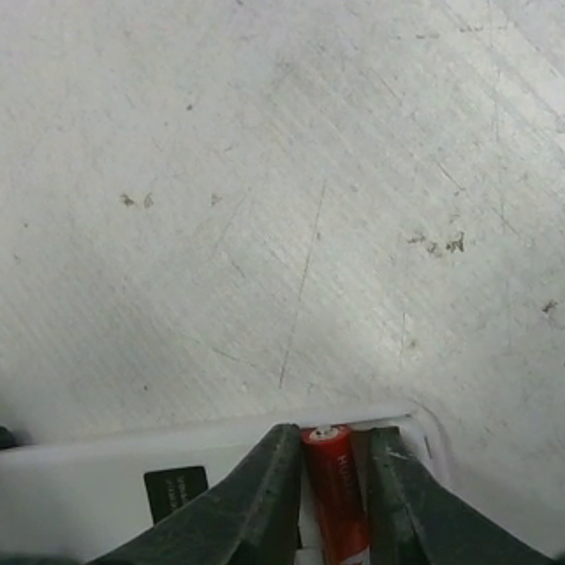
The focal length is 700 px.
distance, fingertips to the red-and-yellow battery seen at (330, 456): 0.5cm
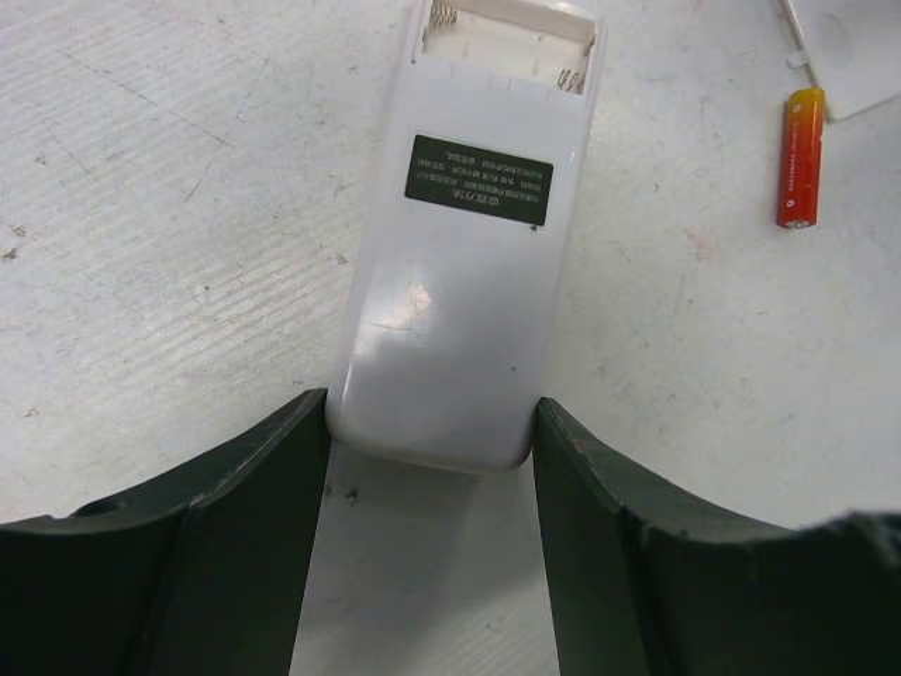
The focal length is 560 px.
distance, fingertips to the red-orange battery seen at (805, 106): 15.4cm
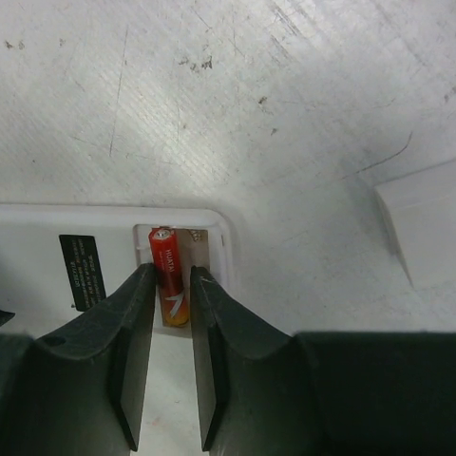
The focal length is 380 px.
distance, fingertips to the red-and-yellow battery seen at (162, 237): 1.8cm
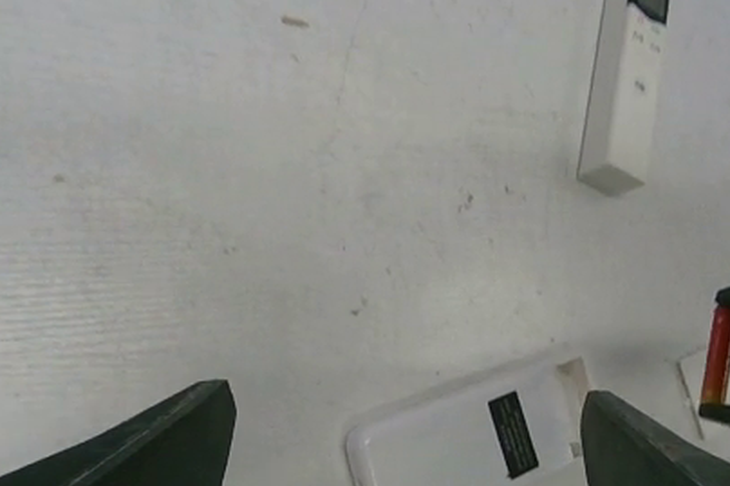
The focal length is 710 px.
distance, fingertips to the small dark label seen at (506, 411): 17.7cm
